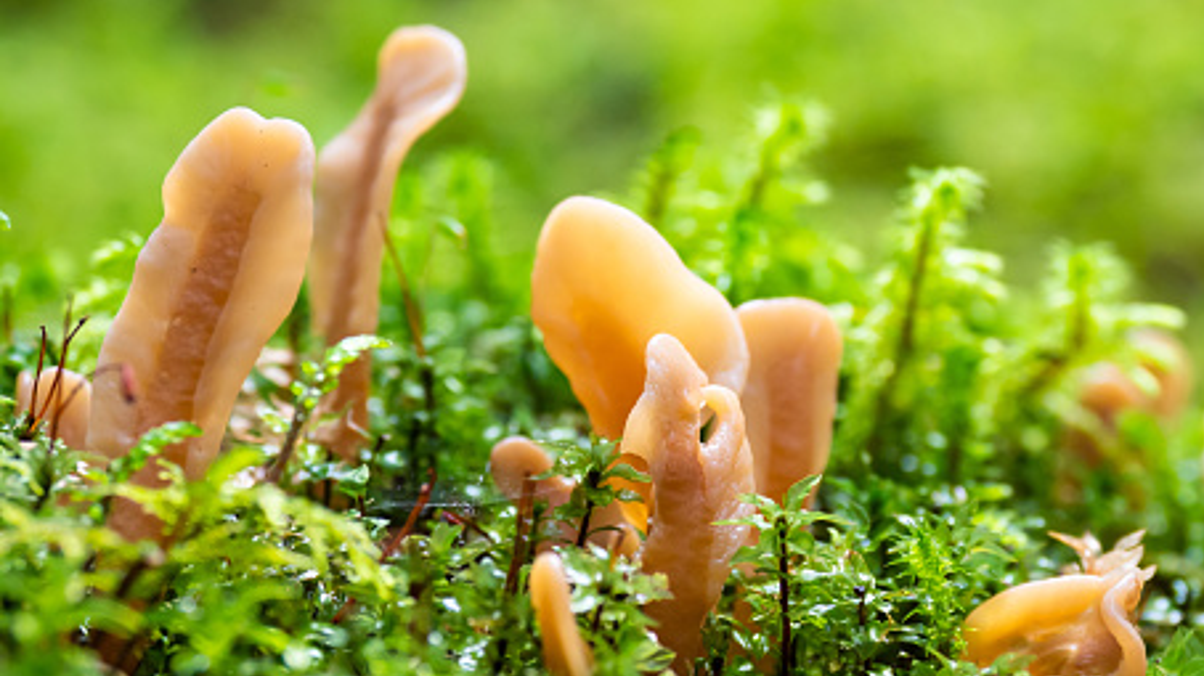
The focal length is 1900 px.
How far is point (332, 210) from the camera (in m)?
0.17
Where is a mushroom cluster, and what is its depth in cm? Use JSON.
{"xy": [680, 393], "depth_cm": 14.1}
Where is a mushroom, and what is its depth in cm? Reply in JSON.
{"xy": [205, 295], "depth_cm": 14.3}
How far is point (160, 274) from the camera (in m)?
0.14
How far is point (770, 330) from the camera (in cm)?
16.1
